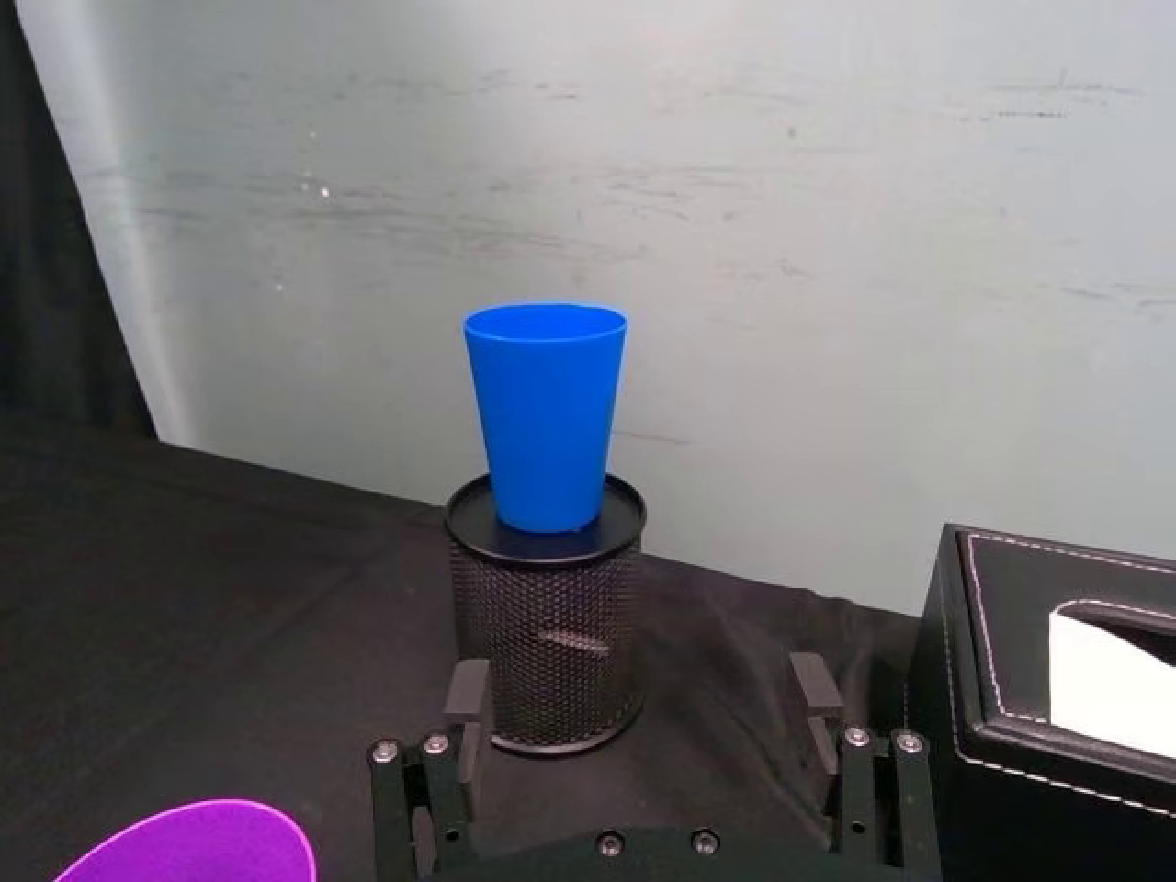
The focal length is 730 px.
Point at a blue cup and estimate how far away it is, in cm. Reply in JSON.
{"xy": [544, 359], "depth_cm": 24.8}
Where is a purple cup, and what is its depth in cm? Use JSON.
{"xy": [223, 840], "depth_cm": 18.6}
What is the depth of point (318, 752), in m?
0.303
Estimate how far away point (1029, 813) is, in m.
0.192
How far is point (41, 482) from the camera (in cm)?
53.0
